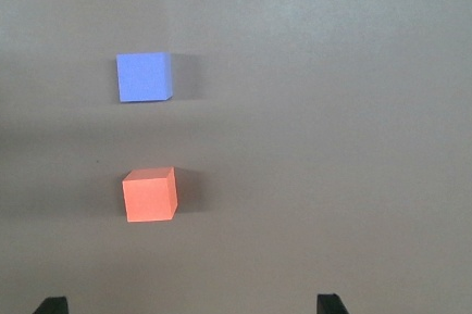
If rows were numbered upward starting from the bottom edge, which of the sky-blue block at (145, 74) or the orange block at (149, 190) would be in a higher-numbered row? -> the sky-blue block
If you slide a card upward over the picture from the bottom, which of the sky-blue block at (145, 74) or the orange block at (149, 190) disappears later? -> the sky-blue block
